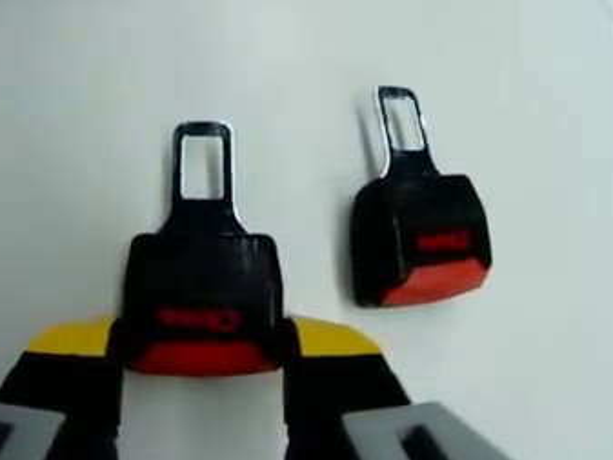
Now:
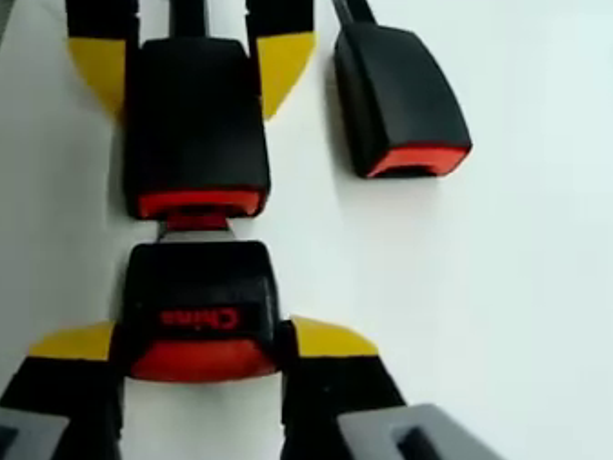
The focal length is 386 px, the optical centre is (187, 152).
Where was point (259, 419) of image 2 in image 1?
[201, 15]
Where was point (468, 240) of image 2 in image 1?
out of view
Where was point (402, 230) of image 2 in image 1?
out of view
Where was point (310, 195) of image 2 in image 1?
out of view
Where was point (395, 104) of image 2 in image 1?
out of view
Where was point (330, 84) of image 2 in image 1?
out of view
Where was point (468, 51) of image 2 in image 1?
out of view
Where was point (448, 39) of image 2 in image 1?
out of view
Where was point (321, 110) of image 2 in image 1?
out of view
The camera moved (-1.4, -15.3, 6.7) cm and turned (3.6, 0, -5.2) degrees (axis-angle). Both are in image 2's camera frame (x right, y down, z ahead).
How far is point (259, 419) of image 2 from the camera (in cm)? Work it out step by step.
Same point in image 1: (201, 15)
Lens distortion: too large to triangulate
Depth ~ 11.6 cm
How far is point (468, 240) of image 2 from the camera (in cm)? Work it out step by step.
Same point in image 1: out of view, so can't triangulate
Depth ~ 14.3 cm
